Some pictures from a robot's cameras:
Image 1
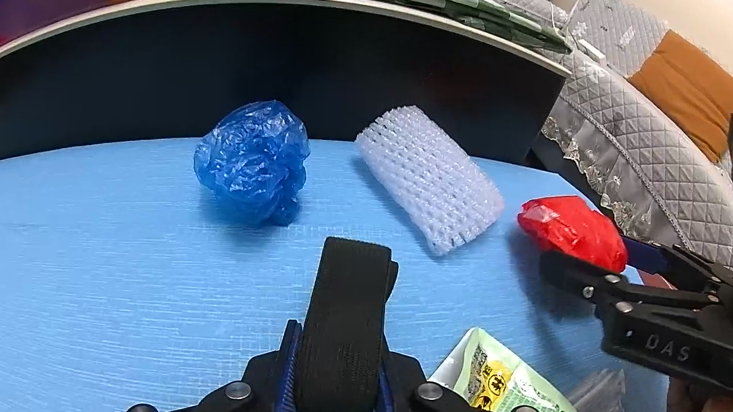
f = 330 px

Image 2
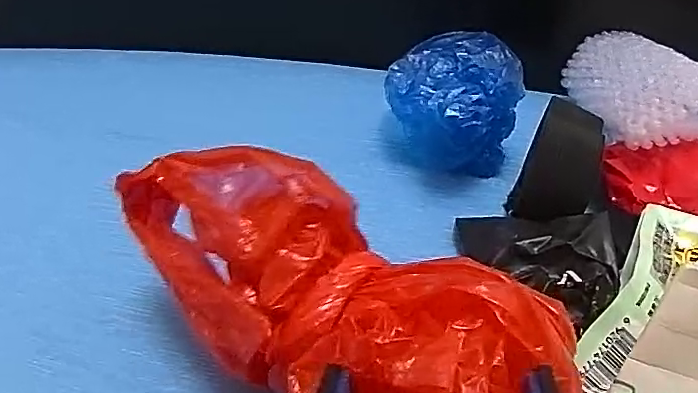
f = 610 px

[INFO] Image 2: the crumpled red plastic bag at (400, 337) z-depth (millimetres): 124
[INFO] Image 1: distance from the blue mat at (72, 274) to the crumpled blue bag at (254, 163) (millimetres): 113
